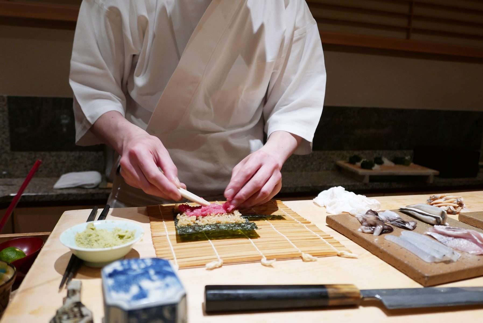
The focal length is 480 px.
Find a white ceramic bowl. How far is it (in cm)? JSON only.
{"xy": [100, 252], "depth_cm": 65.2}
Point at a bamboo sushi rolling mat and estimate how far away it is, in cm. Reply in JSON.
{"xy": [246, 248], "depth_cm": 74.6}
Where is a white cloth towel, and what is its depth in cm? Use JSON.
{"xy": [345, 201], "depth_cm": 97.4}
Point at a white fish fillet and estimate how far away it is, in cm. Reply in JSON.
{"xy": [433, 245], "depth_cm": 74.1}
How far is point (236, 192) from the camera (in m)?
0.90
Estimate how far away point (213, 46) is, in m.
0.99
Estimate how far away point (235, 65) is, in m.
1.05
